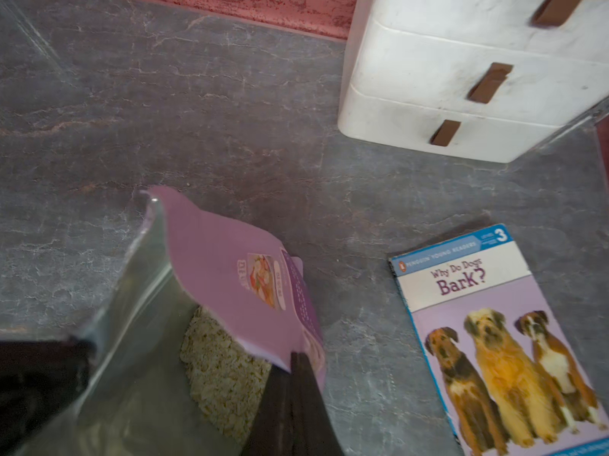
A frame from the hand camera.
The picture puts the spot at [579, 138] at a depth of 427 millimeters.
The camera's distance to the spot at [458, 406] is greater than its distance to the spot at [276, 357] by 203 millimeters.
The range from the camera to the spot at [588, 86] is 277 millimeters.
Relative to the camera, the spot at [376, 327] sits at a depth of 310 millimeters.
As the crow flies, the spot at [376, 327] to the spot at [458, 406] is 108 millimeters.
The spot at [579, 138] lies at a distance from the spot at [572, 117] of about 163 millimeters.
